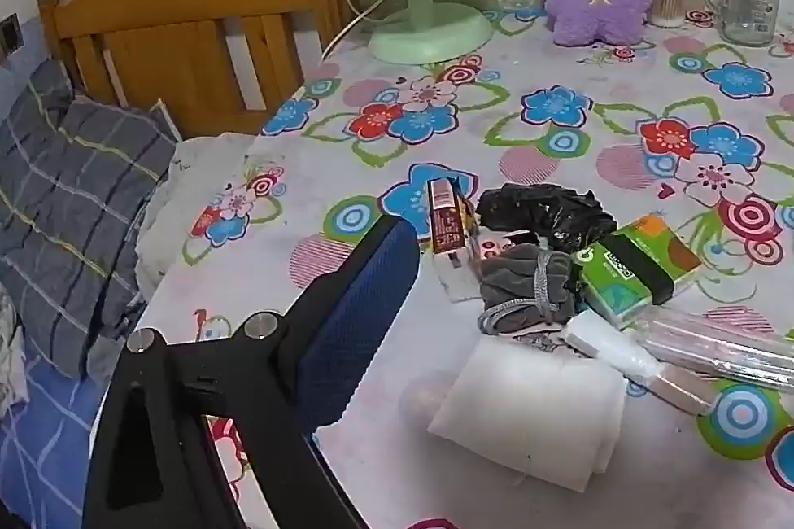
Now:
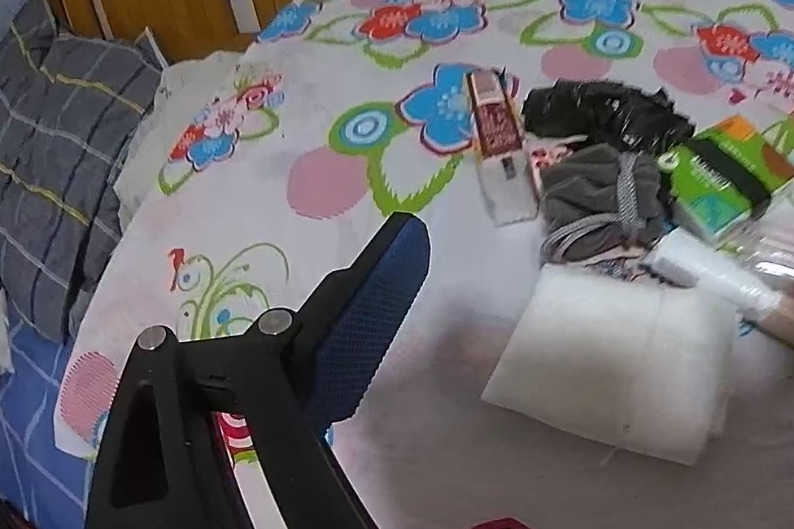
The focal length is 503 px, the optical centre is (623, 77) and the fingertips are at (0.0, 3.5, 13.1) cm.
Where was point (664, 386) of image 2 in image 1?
[559, 430]
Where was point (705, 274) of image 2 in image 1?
[605, 347]
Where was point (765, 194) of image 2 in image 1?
[667, 283]
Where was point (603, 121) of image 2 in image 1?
[538, 220]
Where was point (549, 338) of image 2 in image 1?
[477, 387]
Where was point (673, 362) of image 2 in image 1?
[566, 413]
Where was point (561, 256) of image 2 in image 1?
[493, 329]
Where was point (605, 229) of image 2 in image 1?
[526, 310]
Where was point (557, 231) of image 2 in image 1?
[487, 310]
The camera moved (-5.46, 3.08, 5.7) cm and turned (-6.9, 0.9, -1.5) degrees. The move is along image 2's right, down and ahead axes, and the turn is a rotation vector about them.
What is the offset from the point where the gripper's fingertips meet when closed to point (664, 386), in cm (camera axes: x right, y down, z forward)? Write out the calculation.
In image 1: (559, 430)
Lens distortion: too large to triangulate
Depth by eye ≈ 16.4 cm
Right of the camera ≈ 1.5 cm
Down from the camera ≈ 11.7 cm
From the fingertips = (right, down, depth) - fingertips = (1.5, 11.7, 16.4) - (0.0, 3.5, 13.1) = (1.5, 8.2, 3.3) cm
Between the fingers? no
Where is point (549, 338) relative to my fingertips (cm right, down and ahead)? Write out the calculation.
In image 1: (477, 387)
Lens distortion: too large to triangulate
Depth by eye ≈ 18.0 cm
Right of the camera ≈ -3.0 cm
Down from the camera ≈ 10.4 cm
From the fingertips = (right, down, depth) - fingertips = (-3.0, 10.4, 18.0) - (0.0, 3.5, 13.1) = (-3.0, 6.9, 4.9) cm
Between the fingers? no
